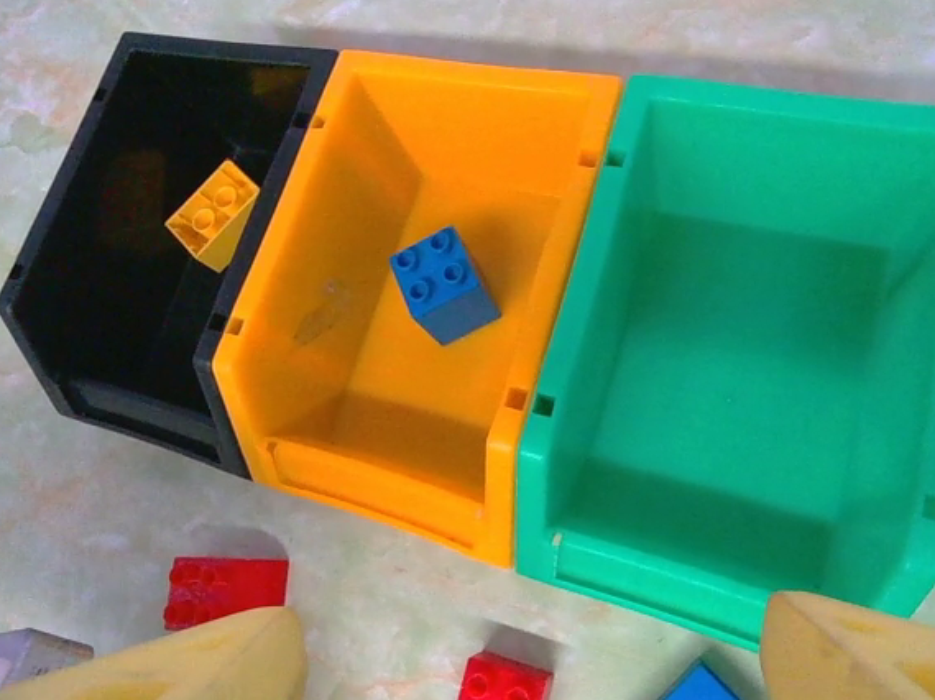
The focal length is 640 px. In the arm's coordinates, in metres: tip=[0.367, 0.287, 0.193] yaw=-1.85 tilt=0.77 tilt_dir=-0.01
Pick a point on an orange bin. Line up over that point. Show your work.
Orange bin: pixel (465, 115)
Spot straight below the gripper: (629, 598)
Gap right in the image: about -0.051 m
Gap up in the image: about 0.190 m
Image right, in the arm's axes = (cos(yaw), sin(yaw)) = (cos(-1.85), sin(-1.85)) = (-0.276, -0.961)
Image up, in the arm's axes = (-sin(yaw), cos(yaw)) = (0.961, -0.276)
Move = gap right * image right + gap up * image up = -0.051 * (-0.276, -0.961) + 0.190 * (0.961, -0.276) = (0.197, -0.003) m
Target = tip + move = (0.367, 0.287) + (0.197, -0.003) = (0.564, 0.284) m
Distance to move = sqrt(0.197^2 + (-0.003)^2) = 0.197 m
Lined up before moving (within 0.02 m)? 0.197 >= 0.02, so no
